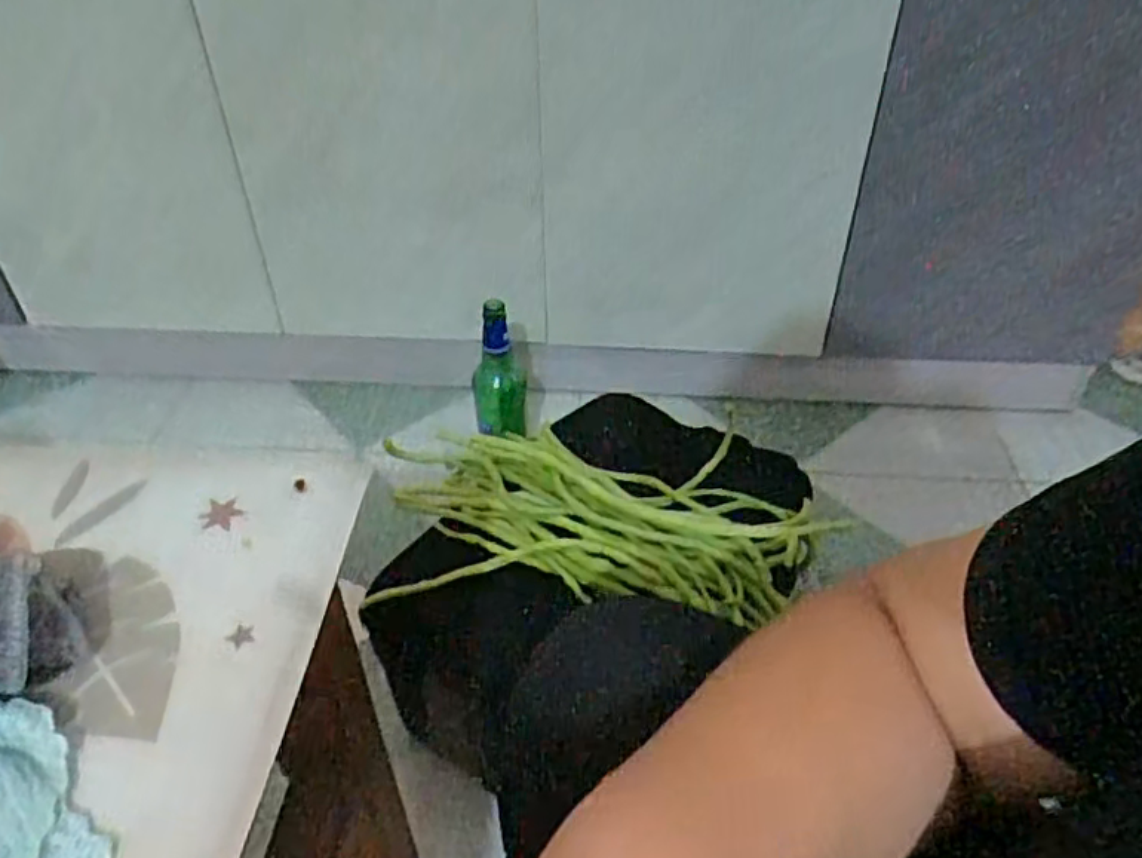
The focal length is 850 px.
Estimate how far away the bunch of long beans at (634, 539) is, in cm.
77.2
